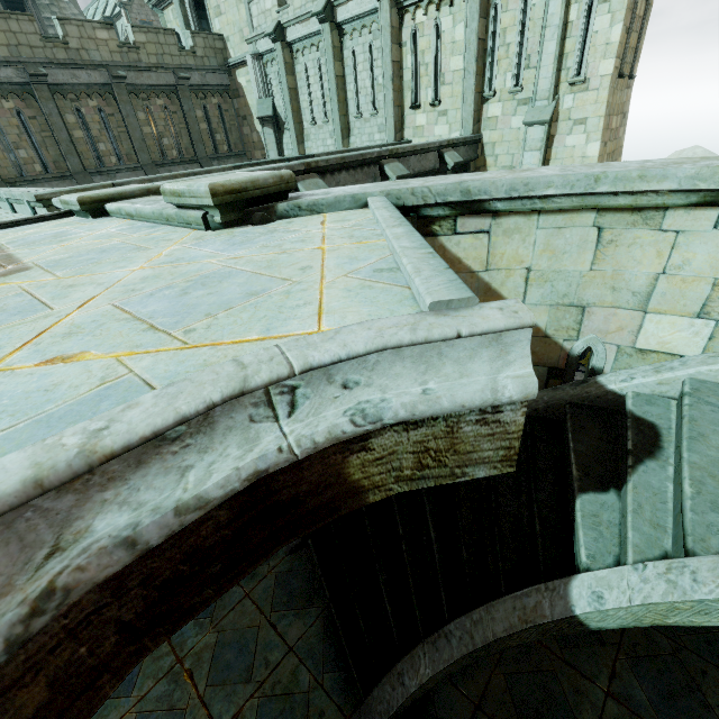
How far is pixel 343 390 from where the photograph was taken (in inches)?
44.5

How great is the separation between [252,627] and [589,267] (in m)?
5.69

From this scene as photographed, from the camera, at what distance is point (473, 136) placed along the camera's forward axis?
13.3 meters

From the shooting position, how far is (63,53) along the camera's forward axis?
15719 millimetres

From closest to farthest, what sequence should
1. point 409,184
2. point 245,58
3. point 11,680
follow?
1. point 11,680
2. point 409,184
3. point 245,58

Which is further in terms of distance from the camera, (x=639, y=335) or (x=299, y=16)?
(x=299, y=16)

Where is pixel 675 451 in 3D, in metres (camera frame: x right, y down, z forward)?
(2.56, 0.74, 2.91)

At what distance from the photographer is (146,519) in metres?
0.85

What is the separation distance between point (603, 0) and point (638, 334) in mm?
12588

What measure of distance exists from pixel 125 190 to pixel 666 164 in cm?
624

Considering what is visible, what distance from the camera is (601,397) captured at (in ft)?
12.4

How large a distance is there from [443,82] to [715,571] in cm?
1700

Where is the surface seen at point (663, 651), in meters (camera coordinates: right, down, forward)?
(3.31, 3.18, 3.92)

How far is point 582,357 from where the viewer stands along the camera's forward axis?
18.1 m

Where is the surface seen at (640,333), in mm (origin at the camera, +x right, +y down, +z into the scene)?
(2899, -272, 3703)

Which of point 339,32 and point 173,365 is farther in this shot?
point 339,32

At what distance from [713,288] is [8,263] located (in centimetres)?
604

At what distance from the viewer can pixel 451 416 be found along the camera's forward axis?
124 cm

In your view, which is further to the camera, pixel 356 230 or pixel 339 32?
pixel 339 32

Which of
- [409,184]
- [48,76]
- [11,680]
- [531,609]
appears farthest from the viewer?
[48,76]

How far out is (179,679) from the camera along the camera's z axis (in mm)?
4121

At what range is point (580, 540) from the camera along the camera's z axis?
8.80ft

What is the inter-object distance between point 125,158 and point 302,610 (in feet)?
74.1
